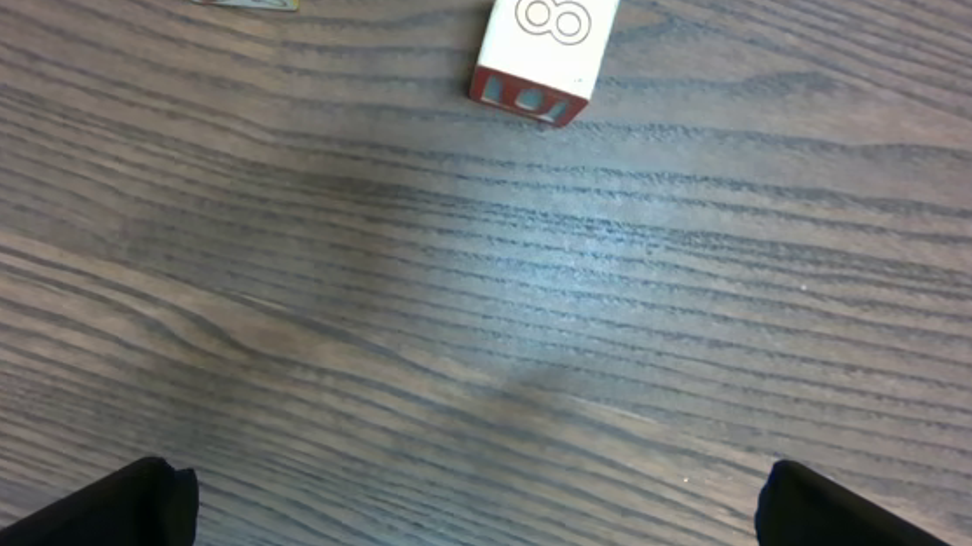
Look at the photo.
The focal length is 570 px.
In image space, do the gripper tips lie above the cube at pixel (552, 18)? no
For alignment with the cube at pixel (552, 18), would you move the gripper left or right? right
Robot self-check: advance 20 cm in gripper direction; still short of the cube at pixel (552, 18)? no
